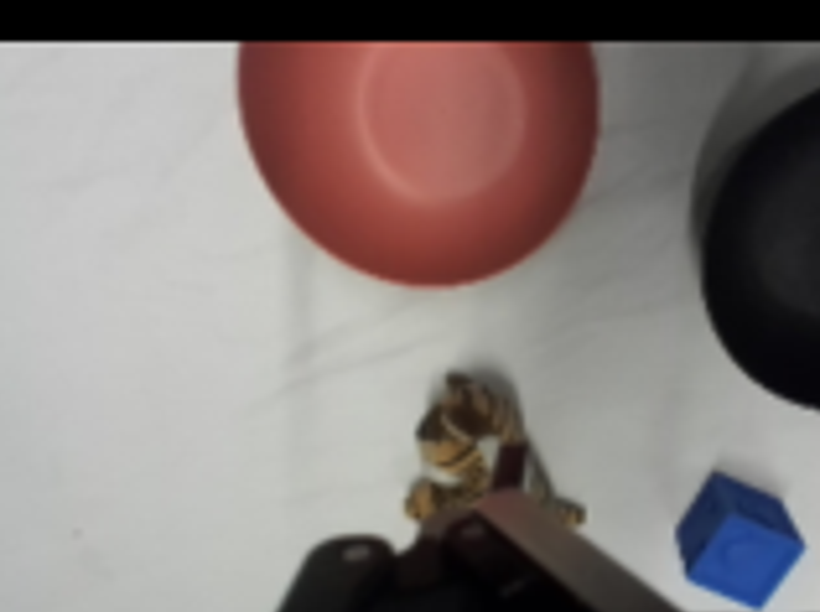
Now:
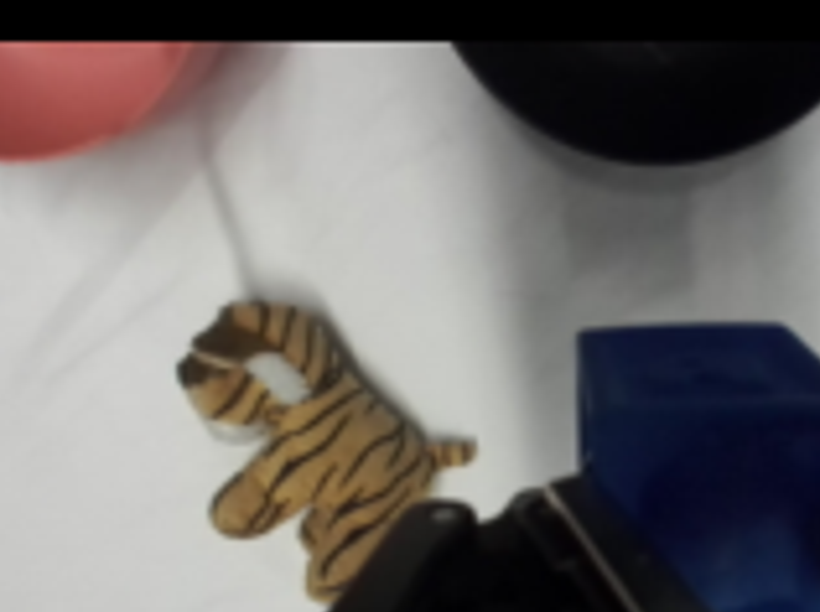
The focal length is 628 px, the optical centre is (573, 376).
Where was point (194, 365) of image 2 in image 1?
[436, 427]
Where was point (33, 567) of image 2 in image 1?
[219, 508]
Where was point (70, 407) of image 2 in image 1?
[298, 406]
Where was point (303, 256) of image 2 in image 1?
[513, 356]
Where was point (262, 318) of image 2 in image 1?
[489, 408]
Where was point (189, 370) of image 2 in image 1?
[429, 428]
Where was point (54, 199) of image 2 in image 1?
[349, 267]
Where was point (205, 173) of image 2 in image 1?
[466, 283]
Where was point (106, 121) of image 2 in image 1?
[426, 245]
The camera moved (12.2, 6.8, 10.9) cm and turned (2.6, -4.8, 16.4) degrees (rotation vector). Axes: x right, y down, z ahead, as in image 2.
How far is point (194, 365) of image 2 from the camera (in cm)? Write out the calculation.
In image 1: (436, 427)
Lens distortion: small
Corrected for the turn = (436, 427) rotated by (-2.6, 4.8, -16.4) degrees = (513, 484)
Shift in x = 513 - 194 = 319 px
Pixels from centre = 513 - 573 = -60 px
Depth = (focal length · move right - pixels from centre · move ahead) / shift = (628 · 12.2 - (-60) · 10.9) / 319 = (7661.6 - (-654)) / 319 = 8315.6 / 319 = 26.1 cm
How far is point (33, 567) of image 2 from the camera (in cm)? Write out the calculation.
In image 1: (219, 508)
Lens distortion: small
Corrected for the turn = (219, 508) rotated by (-2.6, 4.8, -16.4) degrees = (334, 617)
Shift in x = 334 - 33 = 301 px
Pixels from centre = 334 - 573 = -239 px
Depth = (focal length · move right - pixels from centre · move ahead) / shift = (628 · 12.2 - (-239) · 10.9) / 301 = (7661.6 - (-2605.1)) / 301 = 10266.7 / 301 = 34.1 cm
